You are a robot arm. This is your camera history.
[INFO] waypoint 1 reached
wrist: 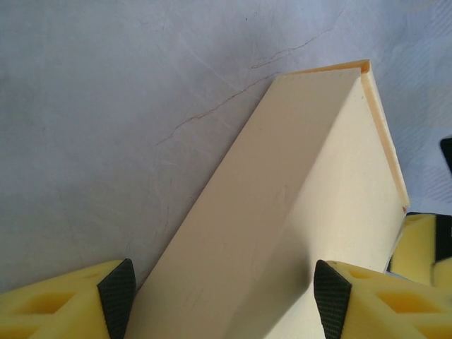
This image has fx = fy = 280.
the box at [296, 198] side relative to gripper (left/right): right
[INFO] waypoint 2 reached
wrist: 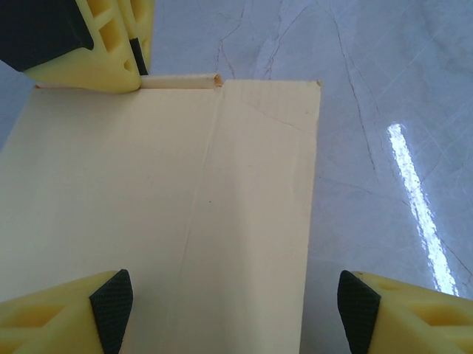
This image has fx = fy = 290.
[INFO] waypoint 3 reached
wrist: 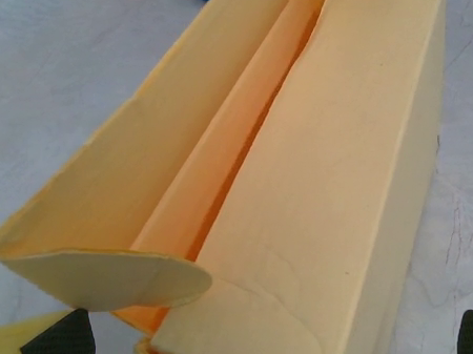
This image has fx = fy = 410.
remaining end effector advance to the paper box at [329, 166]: 3 cm
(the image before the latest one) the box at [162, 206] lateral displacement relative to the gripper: left: 3 cm
